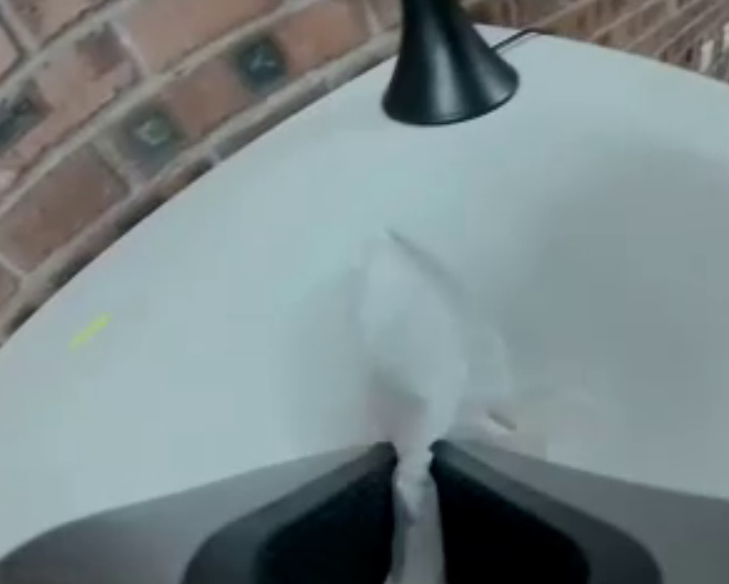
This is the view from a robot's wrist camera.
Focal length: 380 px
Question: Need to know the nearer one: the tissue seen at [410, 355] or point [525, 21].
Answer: the tissue seen at [410, 355]

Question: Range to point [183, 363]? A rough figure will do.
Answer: 18 cm

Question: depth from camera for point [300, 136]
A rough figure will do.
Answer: 26 cm

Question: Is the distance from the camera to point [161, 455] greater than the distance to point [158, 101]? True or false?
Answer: false

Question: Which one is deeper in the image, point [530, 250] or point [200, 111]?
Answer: point [200, 111]

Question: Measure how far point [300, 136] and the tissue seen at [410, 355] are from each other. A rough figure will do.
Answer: 20 cm

